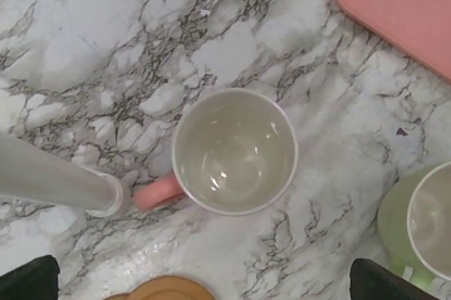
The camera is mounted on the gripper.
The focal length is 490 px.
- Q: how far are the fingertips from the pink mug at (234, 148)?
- 268 mm
